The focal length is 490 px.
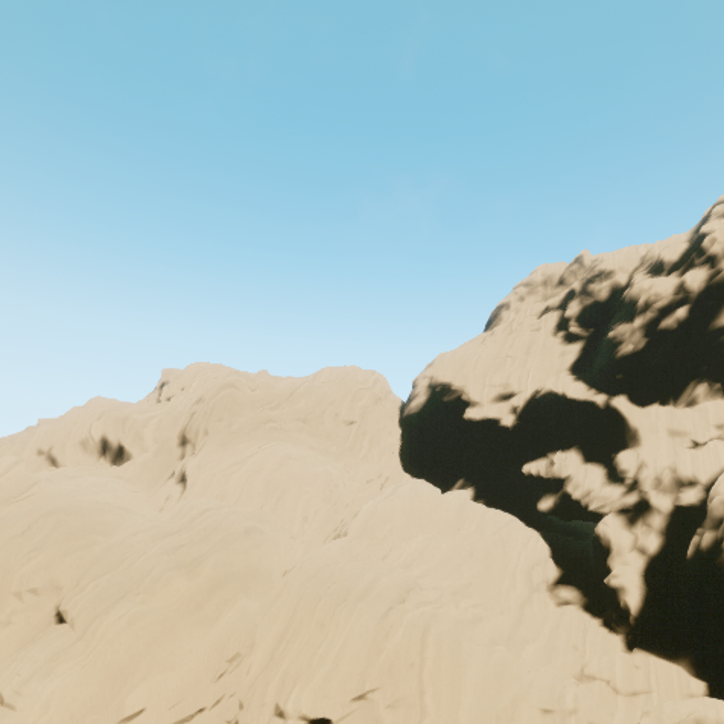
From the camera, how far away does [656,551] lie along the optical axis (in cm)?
2761

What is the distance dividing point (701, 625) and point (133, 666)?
92.2 feet

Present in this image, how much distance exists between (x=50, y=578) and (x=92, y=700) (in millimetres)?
6385

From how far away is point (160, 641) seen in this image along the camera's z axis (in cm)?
2089

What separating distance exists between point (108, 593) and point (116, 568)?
1.93 meters

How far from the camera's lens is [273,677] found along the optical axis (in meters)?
22.0

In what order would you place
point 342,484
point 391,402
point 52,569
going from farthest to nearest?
point 391,402
point 342,484
point 52,569

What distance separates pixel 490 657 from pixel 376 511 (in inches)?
433

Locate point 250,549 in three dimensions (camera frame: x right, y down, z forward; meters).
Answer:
(-5.45, 9.40, 25.70)

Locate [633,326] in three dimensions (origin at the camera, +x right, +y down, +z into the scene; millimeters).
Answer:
(20850, -2714, 35212)

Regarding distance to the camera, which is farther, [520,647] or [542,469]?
[542,469]

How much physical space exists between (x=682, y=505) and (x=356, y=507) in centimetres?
2416

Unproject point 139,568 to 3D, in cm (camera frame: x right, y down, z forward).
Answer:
(-986, 923, 2359)

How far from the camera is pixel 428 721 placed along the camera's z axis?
22.1 meters

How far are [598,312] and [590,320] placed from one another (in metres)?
1.02

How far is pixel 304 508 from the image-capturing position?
3495 centimetres

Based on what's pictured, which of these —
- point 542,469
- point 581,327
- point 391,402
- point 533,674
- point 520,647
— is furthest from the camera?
point 391,402

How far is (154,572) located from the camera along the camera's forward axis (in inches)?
909

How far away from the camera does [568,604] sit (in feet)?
99.8

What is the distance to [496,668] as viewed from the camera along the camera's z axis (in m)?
24.7

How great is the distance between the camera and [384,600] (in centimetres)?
2420

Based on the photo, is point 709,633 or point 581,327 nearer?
point 709,633

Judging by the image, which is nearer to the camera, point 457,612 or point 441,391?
point 457,612
